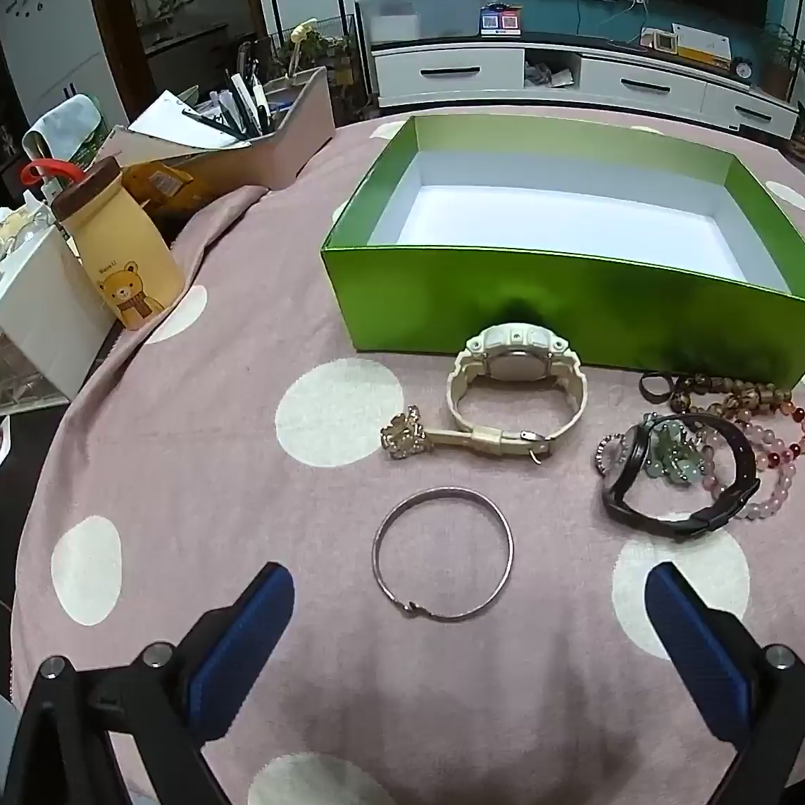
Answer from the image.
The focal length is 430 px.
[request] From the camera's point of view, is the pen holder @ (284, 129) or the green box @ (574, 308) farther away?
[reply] The pen holder
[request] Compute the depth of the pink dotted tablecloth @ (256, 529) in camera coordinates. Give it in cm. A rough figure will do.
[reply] 19 cm
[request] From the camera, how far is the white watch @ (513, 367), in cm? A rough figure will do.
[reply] 21 cm
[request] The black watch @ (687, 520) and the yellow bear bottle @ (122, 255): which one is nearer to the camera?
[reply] The black watch
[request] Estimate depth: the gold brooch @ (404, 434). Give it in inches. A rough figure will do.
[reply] 8 in
